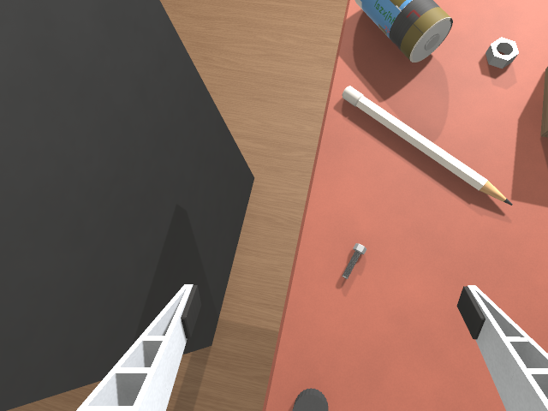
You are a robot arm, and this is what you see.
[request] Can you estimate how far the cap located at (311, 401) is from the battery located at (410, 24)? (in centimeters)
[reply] Close to 22.1 centimeters.
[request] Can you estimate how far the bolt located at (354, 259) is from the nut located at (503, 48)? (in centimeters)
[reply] Close to 17.7 centimeters.
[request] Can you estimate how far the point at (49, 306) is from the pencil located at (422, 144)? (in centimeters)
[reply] Close to 43.8 centimeters.
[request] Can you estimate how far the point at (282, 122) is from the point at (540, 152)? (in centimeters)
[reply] Close to 107.8 centimeters.
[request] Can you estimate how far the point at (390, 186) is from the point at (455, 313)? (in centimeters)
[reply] Close to 8.1 centimeters.
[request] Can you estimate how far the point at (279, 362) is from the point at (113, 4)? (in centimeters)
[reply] Close to 45.0 centimeters.
